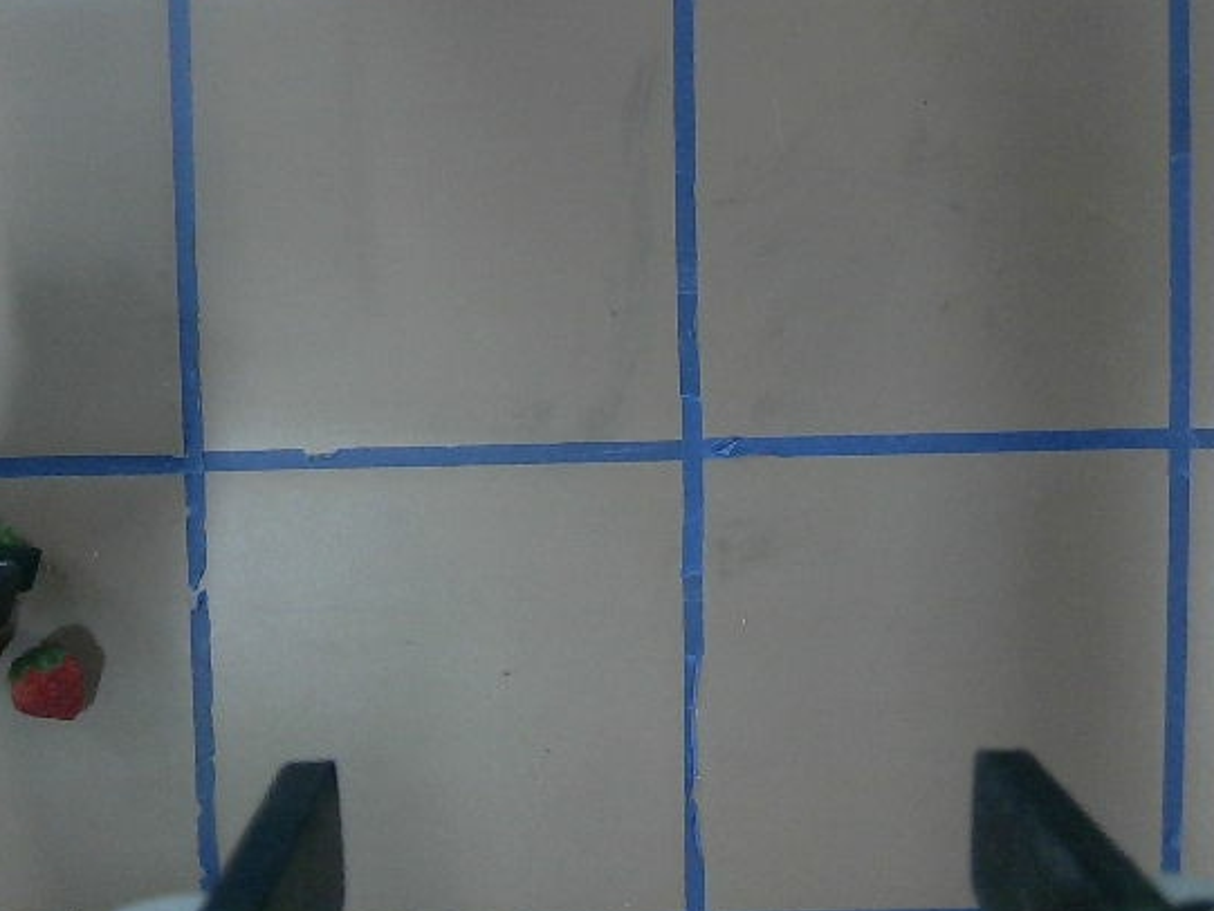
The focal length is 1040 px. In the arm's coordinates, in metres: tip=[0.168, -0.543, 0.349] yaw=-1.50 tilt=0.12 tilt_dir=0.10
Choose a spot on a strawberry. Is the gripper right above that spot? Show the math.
Strawberry: pixel (46, 674)
Going straight down, the gripper lands at: (607, 534)
Error right in the picture ≈ -0.265 m
Error up in the picture ≈ -0.057 m
Picture right, in the arm's axes = (cos(yaw), sin(yaw)) = (cos(-1.50), sin(-1.50)) = (0.071, -0.997)
Picture up, in the arm's axes = (-sin(yaw), cos(yaw)) = (0.997, 0.071)
Move = error right × picture right + error up × picture up = -0.265 × (0.071, -0.997) + (-0.057) × (0.997, 0.071) = (-0.076, 0.260) m
Target = tip + move = (0.168, -0.543) + (-0.076, 0.260) = (0.092, -0.283) m
Length of the move = √((-0.076)² + 0.260²) = 0.271 m
Lined up (within 0.02 m)? 0.271 ≥ 0.02, so no
